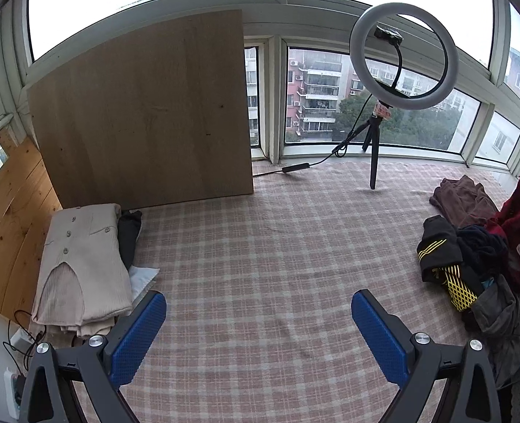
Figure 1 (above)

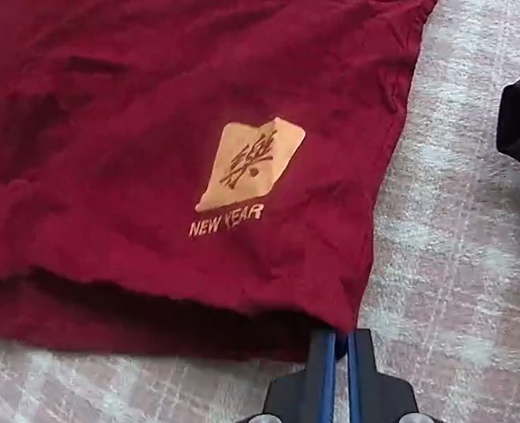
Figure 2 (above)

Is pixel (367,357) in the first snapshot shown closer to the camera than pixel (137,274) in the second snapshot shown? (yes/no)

No.

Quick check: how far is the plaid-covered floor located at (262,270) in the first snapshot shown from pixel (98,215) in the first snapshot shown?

0.347 m.

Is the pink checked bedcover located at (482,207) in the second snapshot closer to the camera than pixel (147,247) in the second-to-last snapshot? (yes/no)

Yes.

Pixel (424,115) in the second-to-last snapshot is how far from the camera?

0.571 m.

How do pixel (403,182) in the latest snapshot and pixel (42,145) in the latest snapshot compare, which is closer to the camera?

Pixel (403,182) in the latest snapshot.

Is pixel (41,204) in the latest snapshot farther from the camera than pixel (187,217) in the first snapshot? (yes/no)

No.

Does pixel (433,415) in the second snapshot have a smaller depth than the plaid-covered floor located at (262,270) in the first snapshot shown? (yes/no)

Yes.

